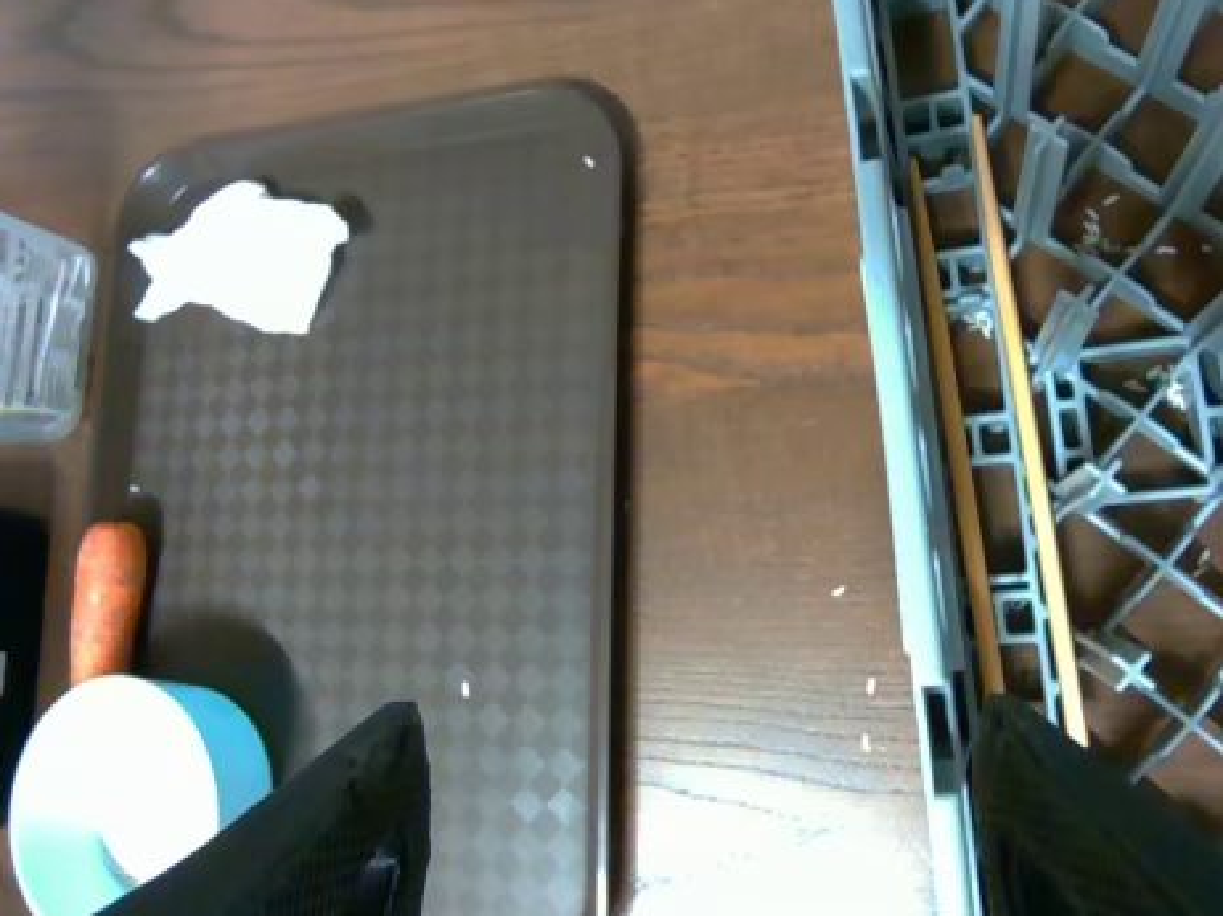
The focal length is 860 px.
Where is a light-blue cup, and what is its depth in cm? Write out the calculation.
Pixel: (144, 766)
Edge pixels: (12, 846), (236, 705)
Span in pixels = √((236 − 12)² + (846 − 705)²) = 265 px
Actual span ≈ 11.6 cm
Depth = focal length × actual span / span in pixels = 860 × 11.6 / 265 = 37.6 cm
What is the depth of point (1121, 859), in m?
0.067
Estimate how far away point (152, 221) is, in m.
0.473
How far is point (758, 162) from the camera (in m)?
0.384
